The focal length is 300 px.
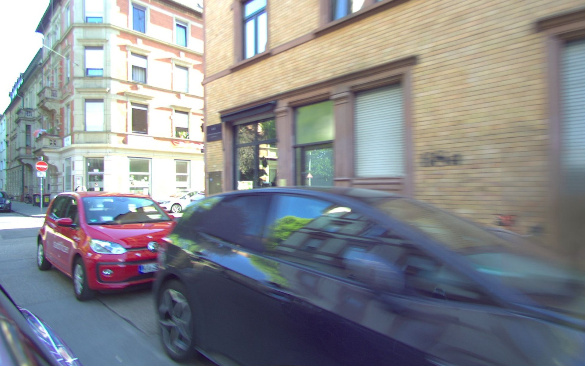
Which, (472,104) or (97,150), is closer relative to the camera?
(472,104)

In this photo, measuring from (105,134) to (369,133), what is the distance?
19.6m

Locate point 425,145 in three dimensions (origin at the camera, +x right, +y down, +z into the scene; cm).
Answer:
(244, -64, 541)

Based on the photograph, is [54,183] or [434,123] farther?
[54,183]

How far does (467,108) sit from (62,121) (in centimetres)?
2621

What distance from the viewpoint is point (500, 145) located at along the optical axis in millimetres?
4634

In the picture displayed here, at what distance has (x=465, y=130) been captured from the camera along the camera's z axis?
497cm

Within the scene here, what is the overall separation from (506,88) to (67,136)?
25.4 m

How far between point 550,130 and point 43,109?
29994 mm

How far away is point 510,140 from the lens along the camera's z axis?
460cm

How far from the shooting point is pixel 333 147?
6921mm

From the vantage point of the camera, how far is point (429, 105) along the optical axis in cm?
536

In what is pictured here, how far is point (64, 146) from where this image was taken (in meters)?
21.6

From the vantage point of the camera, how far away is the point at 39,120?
27.4m

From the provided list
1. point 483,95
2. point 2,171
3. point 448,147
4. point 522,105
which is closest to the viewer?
point 522,105

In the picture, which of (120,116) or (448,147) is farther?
(120,116)

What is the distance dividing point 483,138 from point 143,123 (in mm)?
25834

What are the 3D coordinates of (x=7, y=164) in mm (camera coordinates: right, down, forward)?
(-37350, -2290, 40512)

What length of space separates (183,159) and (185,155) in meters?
0.39

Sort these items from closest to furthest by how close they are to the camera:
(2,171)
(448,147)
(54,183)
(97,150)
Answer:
(448,147) → (97,150) → (54,183) → (2,171)

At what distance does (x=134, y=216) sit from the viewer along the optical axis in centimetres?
603

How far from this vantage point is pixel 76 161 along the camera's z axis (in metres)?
19.9

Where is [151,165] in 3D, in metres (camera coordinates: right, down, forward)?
(-9.77, -1.12, 21.84)
